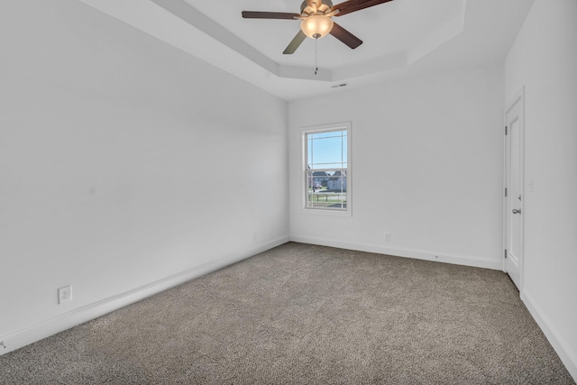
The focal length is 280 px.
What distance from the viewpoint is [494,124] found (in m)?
3.55

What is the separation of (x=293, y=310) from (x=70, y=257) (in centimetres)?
193

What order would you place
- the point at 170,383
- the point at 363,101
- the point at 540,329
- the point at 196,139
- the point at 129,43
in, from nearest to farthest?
the point at 170,383 < the point at 540,329 < the point at 129,43 < the point at 196,139 < the point at 363,101

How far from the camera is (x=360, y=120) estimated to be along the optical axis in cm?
451

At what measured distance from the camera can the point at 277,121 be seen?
16.2ft

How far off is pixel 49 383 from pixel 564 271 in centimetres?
324

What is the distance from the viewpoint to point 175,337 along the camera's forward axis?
7.02 ft

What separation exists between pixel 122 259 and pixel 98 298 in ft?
1.22

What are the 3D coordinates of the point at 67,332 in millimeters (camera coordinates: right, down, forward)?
(-1753, 1107, 2230)

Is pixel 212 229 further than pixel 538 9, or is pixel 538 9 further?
pixel 212 229

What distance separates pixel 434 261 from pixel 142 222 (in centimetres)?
377

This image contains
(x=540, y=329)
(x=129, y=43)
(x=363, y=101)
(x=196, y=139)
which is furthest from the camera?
(x=363, y=101)

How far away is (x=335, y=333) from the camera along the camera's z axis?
2184 millimetres

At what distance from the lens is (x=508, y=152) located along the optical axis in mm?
3311

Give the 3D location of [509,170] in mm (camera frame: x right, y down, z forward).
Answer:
(2612, -255, 3322)

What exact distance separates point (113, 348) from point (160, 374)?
1.80 ft

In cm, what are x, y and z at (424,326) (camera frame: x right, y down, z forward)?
(109, 108, 225)

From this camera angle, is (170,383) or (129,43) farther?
(129,43)

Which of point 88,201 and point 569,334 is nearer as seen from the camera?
point 569,334

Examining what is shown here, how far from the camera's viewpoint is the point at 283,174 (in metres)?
5.14

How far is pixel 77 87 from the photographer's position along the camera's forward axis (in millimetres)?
2332

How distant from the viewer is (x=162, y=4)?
2395 mm

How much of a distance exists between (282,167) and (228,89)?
1.72m
